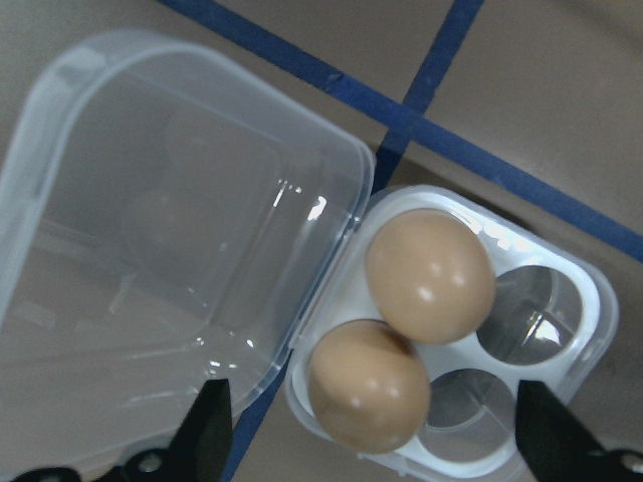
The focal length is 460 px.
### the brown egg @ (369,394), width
The brown egg @ (369,394): about 4.0 centimeters.

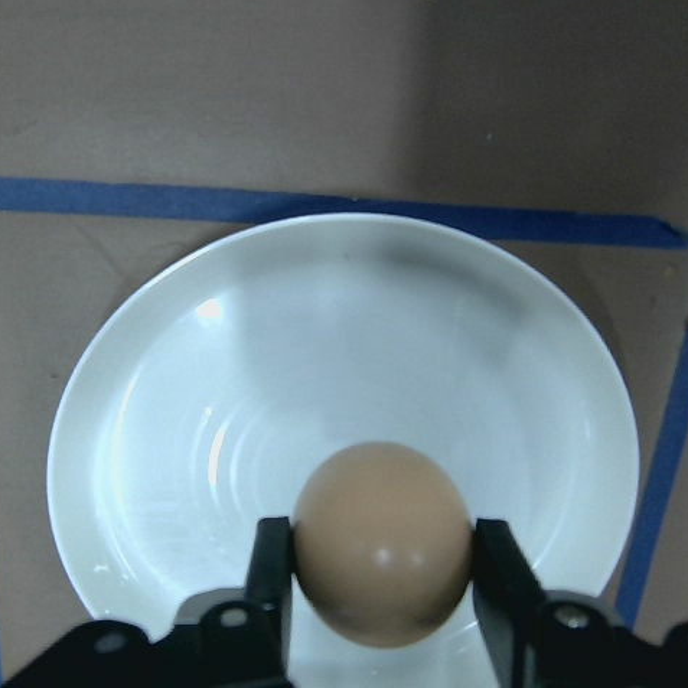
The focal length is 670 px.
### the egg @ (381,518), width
The egg @ (381,518): about 3.7 centimeters.

